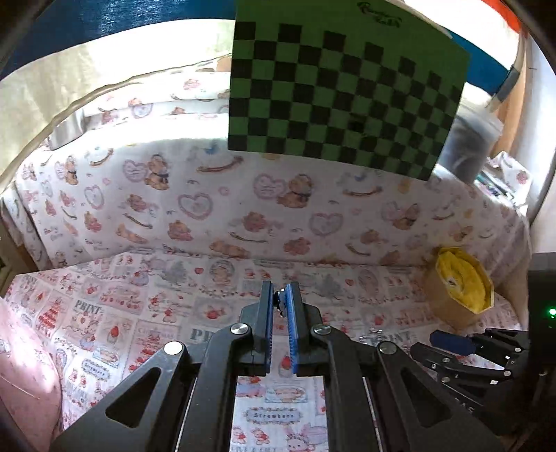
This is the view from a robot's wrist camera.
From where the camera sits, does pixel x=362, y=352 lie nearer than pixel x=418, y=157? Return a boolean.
True

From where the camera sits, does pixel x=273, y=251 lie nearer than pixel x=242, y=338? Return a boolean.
False

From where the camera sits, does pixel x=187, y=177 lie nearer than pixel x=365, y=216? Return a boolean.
True

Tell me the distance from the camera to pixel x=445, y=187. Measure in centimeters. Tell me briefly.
The camera sees pixel x=445, y=187 at a depth of 18.0 cm.

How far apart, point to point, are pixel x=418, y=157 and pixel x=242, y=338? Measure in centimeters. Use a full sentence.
Taking depth into account, pixel x=418, y=157 and pixel x=242, y=338 are 17.6 cm apart.

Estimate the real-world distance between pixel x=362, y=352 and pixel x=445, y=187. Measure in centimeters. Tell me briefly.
Straight-line distance, pixel x=362, y=352 to pixel x=445, y=187: 21.3 cm.

